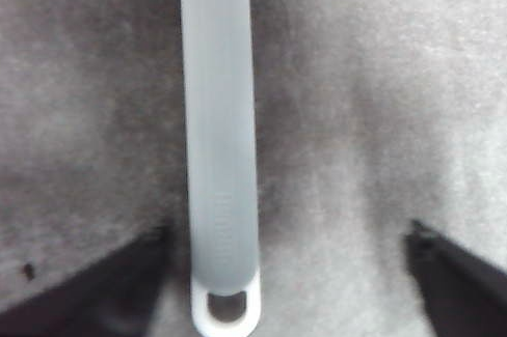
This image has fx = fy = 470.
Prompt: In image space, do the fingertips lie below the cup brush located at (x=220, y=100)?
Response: yes

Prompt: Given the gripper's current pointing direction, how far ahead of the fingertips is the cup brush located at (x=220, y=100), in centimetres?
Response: 0.8 centimetres

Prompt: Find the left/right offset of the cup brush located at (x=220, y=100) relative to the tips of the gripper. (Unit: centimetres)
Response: 1.9 centimetres left

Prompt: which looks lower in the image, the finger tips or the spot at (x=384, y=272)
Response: the spot at (x=384, y=272)

